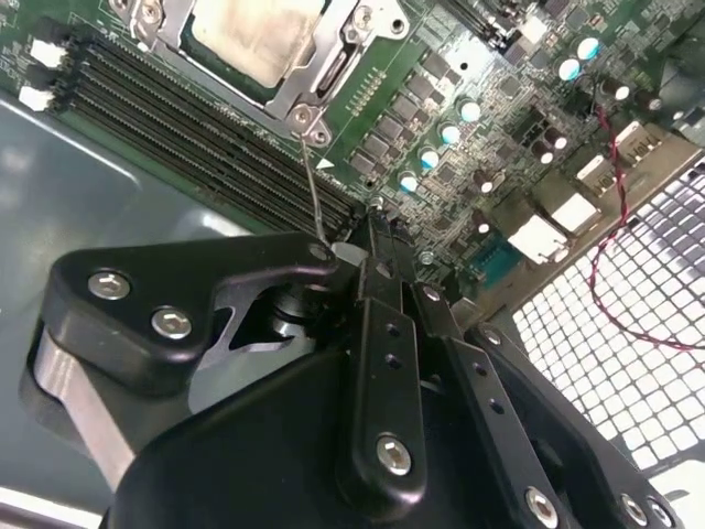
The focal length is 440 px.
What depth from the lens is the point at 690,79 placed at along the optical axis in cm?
17.3

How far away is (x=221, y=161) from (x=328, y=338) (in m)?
0.13

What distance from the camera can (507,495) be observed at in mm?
63

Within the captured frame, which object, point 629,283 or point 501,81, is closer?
point 629,283

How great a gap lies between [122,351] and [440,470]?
0.05 metres

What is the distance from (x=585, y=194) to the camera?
0.613 feet

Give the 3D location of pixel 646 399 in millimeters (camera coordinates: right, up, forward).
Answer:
(94, -44, 137)

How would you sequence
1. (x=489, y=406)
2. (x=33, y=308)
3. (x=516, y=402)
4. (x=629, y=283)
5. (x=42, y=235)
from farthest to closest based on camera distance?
1. (x=33, y=308)
2. (x=42, y=235)
3. (x=629, y=283)
4. (x=516, y=402)
5. (x=489, y=406)

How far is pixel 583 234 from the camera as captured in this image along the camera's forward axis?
0.19m

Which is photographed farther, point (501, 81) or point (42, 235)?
point (42, 235)

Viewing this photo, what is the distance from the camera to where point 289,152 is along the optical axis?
20.4 cm

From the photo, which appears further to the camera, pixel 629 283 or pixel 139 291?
pixel 629 283

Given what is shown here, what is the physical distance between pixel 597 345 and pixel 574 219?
0.186 feet

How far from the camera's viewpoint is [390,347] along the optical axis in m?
0.09

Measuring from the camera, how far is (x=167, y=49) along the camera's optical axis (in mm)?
177

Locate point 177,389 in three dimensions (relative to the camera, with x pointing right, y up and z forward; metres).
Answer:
(-0.028, -0.020, 0.070)

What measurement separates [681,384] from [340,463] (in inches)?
4.83

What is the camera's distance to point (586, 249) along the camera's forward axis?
7.39 inches

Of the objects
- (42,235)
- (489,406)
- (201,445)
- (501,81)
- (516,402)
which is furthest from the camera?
(42,235)

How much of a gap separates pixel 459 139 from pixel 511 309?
8.4cm

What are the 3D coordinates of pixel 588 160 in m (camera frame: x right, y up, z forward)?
(0.104, 0.045, 0.189)

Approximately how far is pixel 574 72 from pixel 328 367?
0.531 feet

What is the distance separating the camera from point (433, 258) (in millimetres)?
233
